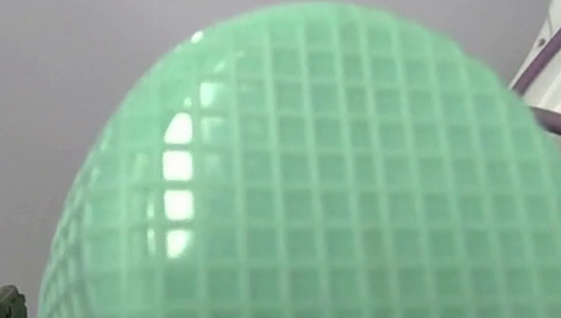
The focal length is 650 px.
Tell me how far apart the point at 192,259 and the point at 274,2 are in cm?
64.5

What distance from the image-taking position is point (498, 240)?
0.206 feet

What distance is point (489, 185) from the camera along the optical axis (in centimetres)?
6.4

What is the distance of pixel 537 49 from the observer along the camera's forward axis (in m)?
0.418

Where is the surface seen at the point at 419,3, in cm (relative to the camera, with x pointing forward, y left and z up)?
(69.5, -13.8, 15.5)

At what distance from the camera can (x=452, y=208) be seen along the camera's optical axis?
62 mm

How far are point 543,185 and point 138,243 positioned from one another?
0.131 ft

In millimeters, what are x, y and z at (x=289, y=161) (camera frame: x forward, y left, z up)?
(59, -1, 0)

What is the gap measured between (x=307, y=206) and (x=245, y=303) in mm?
10

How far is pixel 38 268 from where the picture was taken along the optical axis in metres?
0.771

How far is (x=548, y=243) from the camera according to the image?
6.4cm

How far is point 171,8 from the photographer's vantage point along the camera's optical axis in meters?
0.668

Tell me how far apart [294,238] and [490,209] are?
0.066ft

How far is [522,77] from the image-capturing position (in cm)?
40.4

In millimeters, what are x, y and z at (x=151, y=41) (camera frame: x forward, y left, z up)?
(679, 134, 120)

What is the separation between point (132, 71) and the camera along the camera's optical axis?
2.260 feet

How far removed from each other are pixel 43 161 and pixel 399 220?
28.07 inches
